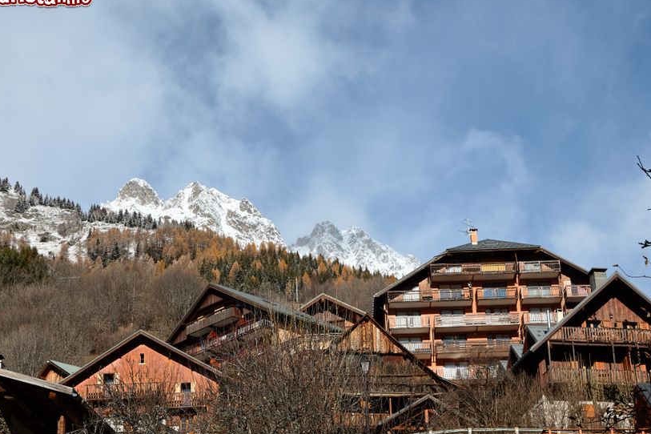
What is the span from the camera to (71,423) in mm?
30010

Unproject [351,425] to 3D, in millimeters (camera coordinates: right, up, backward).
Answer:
(591, -4661, -18585)

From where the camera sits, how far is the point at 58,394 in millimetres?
24368

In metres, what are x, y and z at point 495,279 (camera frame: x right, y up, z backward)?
(12.86, -4.77, -63.21)

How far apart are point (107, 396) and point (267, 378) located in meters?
15.5

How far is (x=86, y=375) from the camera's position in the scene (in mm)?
44830

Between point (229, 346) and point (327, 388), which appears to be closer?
point (327, 388)

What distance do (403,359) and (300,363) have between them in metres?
21.8

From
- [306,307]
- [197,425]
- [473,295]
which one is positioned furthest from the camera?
[473,295]

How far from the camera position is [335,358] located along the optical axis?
80.8 ft

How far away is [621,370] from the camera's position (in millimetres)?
42533

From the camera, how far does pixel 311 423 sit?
61.8ft

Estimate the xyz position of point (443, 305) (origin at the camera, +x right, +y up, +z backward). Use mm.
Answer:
(8756, -6588, -62056)

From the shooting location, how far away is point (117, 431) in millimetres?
33125

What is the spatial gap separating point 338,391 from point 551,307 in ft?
147

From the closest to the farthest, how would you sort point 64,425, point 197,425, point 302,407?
point 302,407 → point 64,425 → point 197,425

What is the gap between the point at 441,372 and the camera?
191 ft

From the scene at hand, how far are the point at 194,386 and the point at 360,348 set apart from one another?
11.2m

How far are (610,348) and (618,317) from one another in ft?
10.5

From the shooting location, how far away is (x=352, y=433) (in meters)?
17.8

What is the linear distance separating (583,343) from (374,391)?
12660mm

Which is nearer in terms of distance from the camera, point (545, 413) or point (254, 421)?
point (254, 421)

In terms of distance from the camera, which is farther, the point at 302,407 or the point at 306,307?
the point at 306,307
